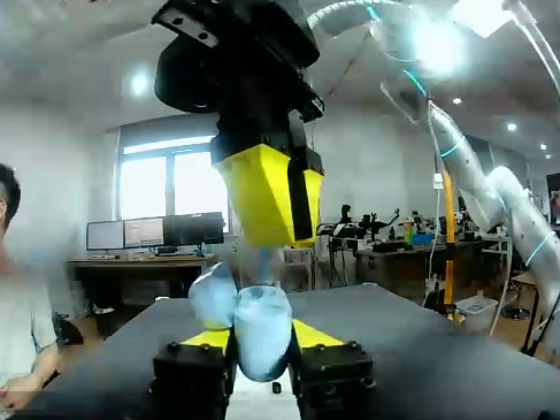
Input: Any idea how far the earbud case near (257,322) is from the spot at (156,251) in m? A rough figure will do.
Output: 2.45
Input: Is the spot at (252,308) nearer to the camera than the spot at (113,58), or the other way round?
Output: spot at (252,308)
Input: How far from the spot at (252,308) is the spot at (113,58) in m? A rough figure will do.
Output: 2.59
Input: please estimate depth for the spot at (156,251)
(in m) A rough figure will do.
Output: 2.18
Input: Estimate depth: the spot at (414,178). (in m) A rough figure will do.
Output: 2.84
Input: Given the earbud case near (257,322) and the spot at (188,236), return the one farther from the camera.
Output: spot at (188,236)
Input: Depth estimate for the spot at (426,343), please. (in m) A rough figure will do.
Output: 0.29
Input: Let me know the depth of the spot at (196,359). (in m) A rough figure will do.
Output: 0.06
